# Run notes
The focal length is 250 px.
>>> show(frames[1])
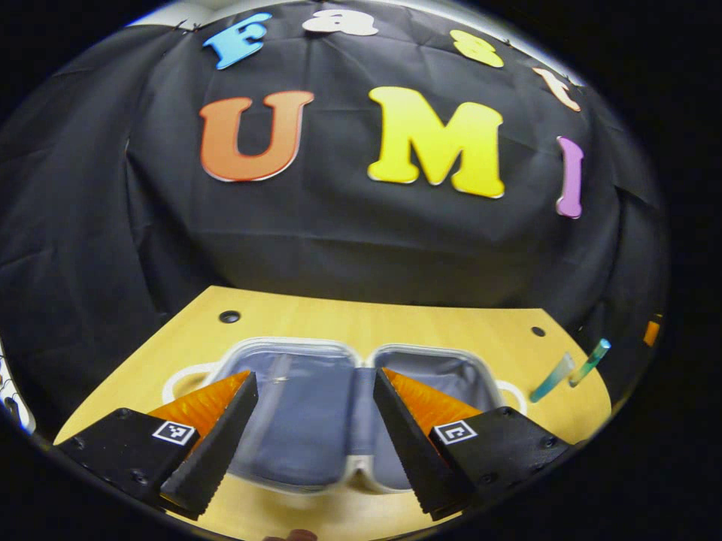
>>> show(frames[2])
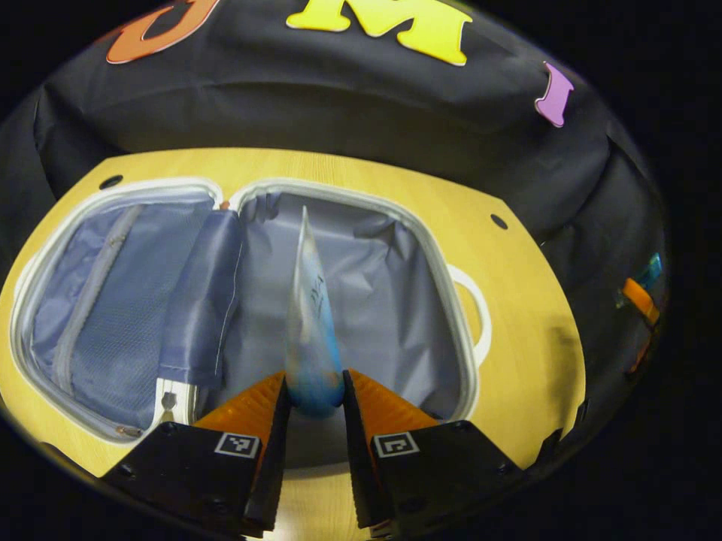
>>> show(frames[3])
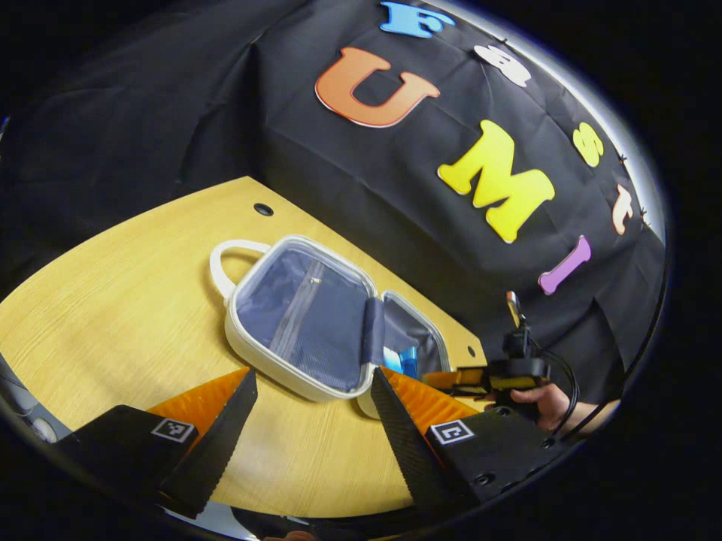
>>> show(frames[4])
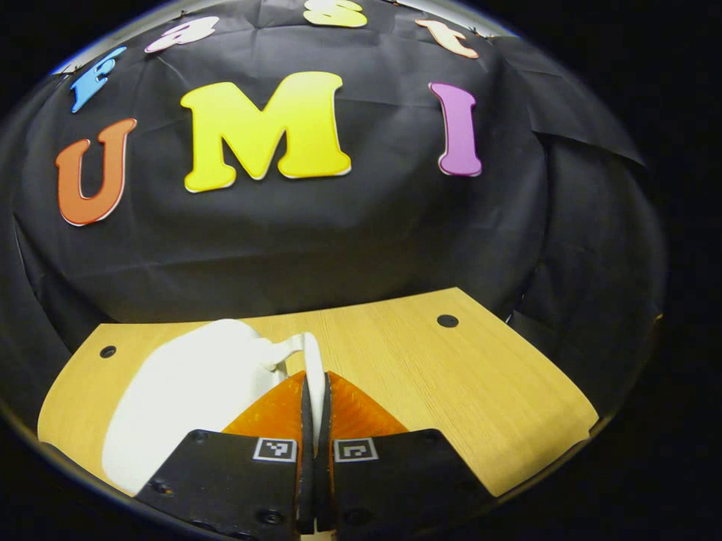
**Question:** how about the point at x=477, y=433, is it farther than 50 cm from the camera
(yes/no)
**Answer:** no

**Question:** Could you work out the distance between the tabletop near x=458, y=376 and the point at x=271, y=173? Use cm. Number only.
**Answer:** 54.9

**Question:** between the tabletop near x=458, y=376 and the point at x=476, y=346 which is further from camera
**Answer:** point at x=476, y=346

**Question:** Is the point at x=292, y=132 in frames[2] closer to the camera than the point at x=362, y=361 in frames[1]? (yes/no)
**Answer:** no

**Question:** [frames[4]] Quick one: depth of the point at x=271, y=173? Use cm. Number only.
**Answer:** 40.6

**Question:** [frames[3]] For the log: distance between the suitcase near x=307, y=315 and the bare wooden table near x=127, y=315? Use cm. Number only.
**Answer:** 23.2

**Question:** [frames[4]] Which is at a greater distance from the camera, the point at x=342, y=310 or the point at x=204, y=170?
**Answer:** point at x=342, y=310

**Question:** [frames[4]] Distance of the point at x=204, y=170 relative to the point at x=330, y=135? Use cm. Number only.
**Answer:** 26.0

